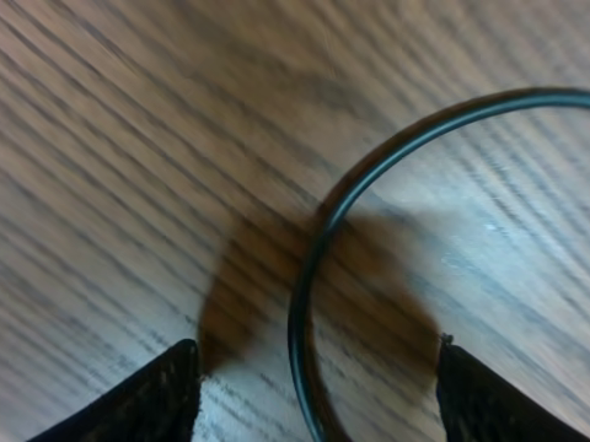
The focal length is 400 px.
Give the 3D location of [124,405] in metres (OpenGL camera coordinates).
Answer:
(-0.027, -0.030, -0.066)

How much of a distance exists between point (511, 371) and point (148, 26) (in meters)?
0.122

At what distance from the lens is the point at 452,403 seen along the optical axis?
0.080 meters

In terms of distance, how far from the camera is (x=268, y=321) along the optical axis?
0.101 metres

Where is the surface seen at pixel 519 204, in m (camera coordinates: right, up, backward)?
(0.054, 0.004, -0.092)

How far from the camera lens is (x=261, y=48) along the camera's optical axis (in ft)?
0.296

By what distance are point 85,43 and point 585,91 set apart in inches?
4.49

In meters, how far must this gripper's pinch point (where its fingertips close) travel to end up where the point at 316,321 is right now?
0.010

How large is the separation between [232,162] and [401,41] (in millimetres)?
47

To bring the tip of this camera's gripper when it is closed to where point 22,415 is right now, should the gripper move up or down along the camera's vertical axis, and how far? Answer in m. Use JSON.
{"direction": "down", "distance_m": 0.018}

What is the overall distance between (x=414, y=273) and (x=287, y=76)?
5.6 centimetres

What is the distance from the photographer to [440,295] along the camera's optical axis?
9.7 centimetres

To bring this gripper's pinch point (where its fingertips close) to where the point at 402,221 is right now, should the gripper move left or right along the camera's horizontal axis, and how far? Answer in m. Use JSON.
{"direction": "right", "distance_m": 0.020}

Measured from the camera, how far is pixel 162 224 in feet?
0.325

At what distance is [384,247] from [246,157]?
3.9 centimetres

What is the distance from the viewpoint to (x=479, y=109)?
87mm

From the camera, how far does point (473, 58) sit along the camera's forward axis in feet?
0.286

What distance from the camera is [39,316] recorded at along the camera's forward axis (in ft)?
0.346

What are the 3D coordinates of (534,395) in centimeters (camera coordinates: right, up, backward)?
(6.3, -4.6, -10.0)

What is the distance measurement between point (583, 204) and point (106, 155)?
11.4cm

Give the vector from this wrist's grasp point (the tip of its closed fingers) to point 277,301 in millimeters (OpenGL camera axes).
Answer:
(-10, 14, -5)

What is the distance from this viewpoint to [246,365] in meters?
0.104
